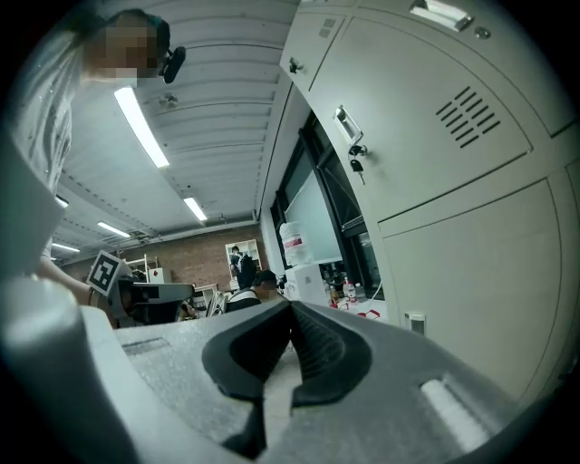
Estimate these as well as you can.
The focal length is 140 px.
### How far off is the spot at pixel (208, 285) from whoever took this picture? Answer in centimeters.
Close to 385.7 centimeters.

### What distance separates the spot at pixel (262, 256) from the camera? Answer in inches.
Roughly 176.1 inches.

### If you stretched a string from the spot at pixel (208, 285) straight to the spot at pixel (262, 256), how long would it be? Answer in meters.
1.981 meters

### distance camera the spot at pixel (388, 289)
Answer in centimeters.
Estimated at 22.8 centimeters.

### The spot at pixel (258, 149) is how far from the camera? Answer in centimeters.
The spot at pixel (258, 149) sits about 224.7 centimeters away.

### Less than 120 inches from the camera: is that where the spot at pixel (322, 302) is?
Yes.

